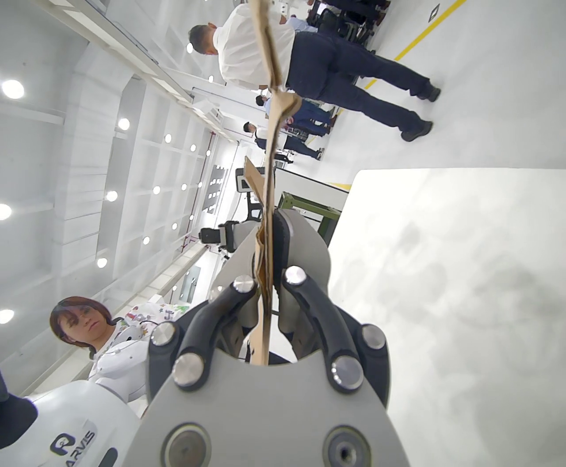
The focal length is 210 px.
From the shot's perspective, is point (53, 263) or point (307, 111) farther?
point (53, 263)

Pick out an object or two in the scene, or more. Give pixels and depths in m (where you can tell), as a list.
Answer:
- table [443, 274]: 0.279 m
- carton [269, 141]

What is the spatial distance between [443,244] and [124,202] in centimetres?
595.6

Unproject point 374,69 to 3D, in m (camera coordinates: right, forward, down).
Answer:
(0.562, 1.175, -0.902)

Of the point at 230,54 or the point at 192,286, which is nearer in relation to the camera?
the point at 230,54

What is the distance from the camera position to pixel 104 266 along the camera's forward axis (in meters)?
4.831

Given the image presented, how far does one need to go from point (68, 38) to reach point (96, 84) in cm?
79.2

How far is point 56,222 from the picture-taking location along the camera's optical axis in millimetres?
3793

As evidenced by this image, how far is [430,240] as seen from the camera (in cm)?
31.7

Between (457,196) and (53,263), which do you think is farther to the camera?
(53,263)

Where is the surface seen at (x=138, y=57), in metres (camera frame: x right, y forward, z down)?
(-2.520, 3.523, -2.982)

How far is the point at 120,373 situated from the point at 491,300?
2.354ft

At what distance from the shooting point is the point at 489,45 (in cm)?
94.2

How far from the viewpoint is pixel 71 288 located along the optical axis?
4.181 m

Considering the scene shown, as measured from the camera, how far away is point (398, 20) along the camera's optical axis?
7.032 ft

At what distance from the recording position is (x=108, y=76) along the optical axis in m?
3.691

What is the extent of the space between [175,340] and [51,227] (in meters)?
5.684

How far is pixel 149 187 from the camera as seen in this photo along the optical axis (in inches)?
210.92
